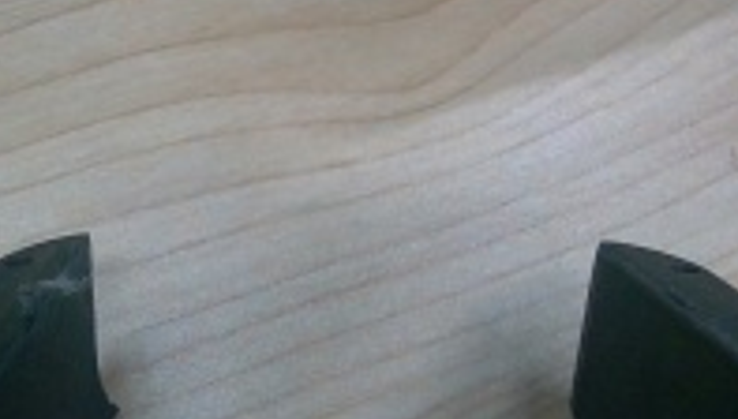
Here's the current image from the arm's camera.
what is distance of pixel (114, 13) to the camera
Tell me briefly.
The distance between the lens and pixel (114, 13) is 13.9 cm.
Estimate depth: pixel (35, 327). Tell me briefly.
Pixel (35, 327) appears at a camera distance of 7.2 cm.
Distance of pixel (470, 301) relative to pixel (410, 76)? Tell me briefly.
The estimated distance from pixel (470, 301) to pixel (410, 76) is 4.2 cm.
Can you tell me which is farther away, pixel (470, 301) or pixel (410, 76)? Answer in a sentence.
Of pixel (470, 301) and pixel (410, 76), the one farther from the camera is pixel (410, 76).
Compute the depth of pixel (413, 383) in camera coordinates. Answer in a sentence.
The distance between the camera and pixel (413, 383) comes out to 11.2 cm.
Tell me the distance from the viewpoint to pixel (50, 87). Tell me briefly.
From the lens, pixel (50, 87) is about 12.9 cm away.
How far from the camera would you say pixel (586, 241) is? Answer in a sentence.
From the viewpoint of this photo, pixel (586, 241) is 12.6 cm away.
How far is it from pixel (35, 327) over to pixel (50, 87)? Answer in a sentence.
Taking depth into account, pixel (35, 327) and pixel (50, 87) are 6.9 cm apart.
